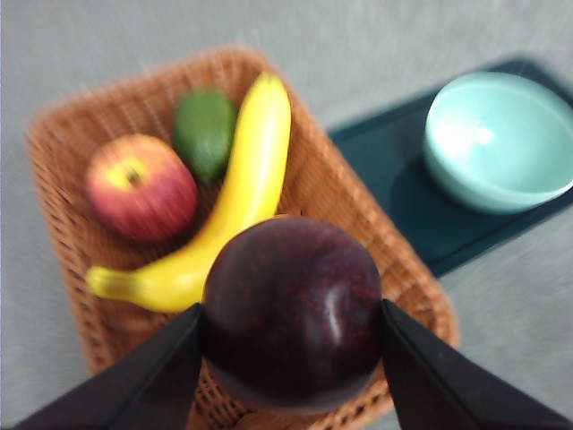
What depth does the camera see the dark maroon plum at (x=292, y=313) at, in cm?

approx. 10.2 centimeters

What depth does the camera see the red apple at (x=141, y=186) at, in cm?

approx. 26.1 centimeters

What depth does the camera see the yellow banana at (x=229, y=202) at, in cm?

approx. 28.3 centimeters

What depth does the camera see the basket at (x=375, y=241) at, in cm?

approx. 26.9 centimeters

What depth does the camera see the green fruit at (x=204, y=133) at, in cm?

approx. 30.1 centimeters

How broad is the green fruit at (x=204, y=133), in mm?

approx. 46 millimeters

